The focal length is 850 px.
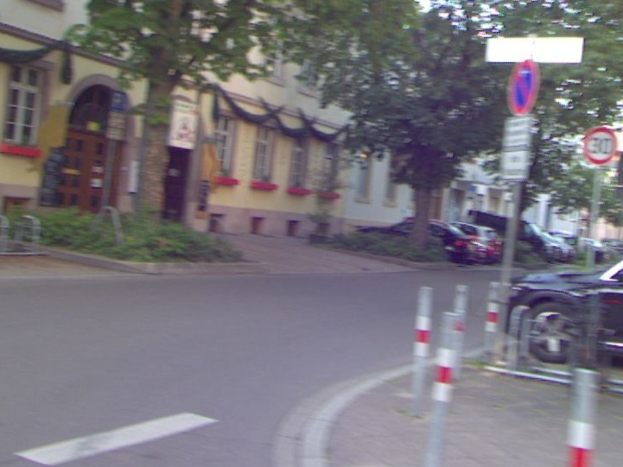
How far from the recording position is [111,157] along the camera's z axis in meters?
24.6

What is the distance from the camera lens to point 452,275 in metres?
25.9

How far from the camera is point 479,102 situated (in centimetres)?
2729

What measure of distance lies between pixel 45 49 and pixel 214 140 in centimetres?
787

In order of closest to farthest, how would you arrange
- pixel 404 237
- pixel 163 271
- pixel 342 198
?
pixel 163 271, pixel 404 237, pixel 342 198

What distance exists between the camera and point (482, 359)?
362 inches

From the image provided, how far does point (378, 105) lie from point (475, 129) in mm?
3188

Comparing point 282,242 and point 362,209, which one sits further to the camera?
point 362,209

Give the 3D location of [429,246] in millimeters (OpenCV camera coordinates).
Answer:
(3971, 404, 28126)

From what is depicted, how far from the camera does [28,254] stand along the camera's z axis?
628 inches

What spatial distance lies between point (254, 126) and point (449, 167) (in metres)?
6.80

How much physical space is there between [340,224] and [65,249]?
1984cm

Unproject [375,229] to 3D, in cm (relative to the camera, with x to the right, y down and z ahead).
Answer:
(241, -17, 3161)

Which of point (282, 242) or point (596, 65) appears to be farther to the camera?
point (282, 242)

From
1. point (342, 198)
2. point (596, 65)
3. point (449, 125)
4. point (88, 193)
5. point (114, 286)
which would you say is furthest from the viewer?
point (342, 198)

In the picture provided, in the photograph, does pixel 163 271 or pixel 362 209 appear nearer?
pixel 163 271

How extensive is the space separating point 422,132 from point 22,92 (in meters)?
11.6

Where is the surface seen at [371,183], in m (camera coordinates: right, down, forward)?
(2.69, -2.14, 37.41)

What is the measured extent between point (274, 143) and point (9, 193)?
1147 centimetres

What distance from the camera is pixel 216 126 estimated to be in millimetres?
27346

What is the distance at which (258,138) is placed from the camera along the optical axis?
29.6 meters

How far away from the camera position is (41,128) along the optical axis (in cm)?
2132

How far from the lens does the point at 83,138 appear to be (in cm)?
2293
